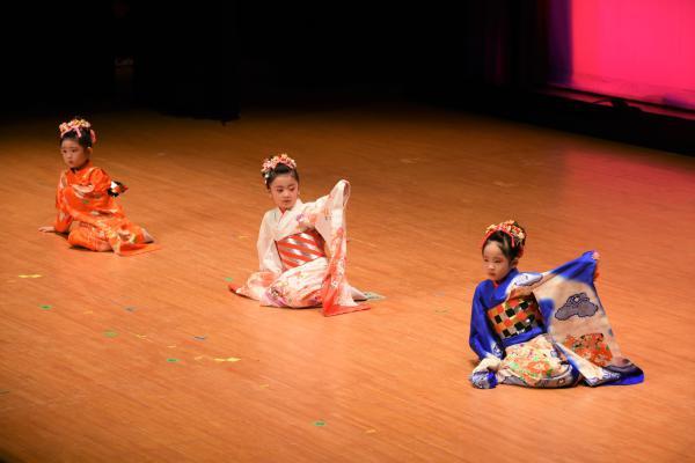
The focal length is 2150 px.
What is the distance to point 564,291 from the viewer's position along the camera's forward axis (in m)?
7.78

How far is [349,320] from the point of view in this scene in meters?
9.06

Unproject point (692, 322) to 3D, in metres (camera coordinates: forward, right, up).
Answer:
(9.16, 1.47, -0.39)

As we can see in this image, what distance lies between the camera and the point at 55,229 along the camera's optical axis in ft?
36.6

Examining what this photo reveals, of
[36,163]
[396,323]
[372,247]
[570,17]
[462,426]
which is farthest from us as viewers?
[570,17]

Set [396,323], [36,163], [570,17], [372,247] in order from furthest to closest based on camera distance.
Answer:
[570,17] > [36,163] > [372,247] > [396,323]

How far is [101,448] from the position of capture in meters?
6.96

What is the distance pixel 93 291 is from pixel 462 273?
1.78 metres

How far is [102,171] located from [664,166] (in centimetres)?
491

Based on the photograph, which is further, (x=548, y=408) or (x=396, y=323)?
(x=396, y=323)

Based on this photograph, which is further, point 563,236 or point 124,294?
point 563,236

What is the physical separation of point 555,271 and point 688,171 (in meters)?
6.68

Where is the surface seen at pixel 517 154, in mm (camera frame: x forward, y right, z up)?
(15000, 1182, 537)

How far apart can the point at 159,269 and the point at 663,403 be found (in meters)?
3.28

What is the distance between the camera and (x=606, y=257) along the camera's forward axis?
35.6 feet

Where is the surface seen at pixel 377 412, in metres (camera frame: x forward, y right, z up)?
(7.45, 0.10, -0.63)

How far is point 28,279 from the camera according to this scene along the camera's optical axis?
9852 millimetres

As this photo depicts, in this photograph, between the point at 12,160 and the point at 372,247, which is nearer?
the point at 372,247

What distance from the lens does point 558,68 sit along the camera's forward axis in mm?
16638

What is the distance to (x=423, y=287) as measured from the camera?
9.83 meters

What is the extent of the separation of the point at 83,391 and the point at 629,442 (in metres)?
1.99

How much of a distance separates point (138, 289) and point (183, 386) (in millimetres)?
1873

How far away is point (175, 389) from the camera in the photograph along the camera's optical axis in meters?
7.78
